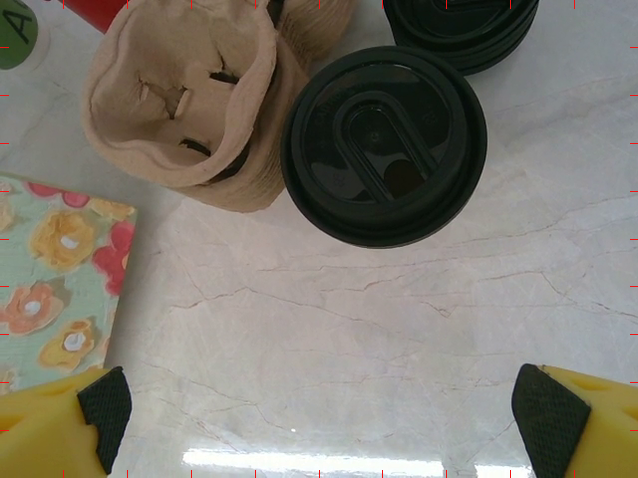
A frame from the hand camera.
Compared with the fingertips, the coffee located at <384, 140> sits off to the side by 3cm to the right.
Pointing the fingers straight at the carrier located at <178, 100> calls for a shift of 9cm to the left and 4cm up.
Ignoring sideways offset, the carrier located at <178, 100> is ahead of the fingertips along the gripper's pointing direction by 19cm.
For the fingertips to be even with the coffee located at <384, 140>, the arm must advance 9cm.
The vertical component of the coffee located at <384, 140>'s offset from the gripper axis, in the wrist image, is 4cm up.
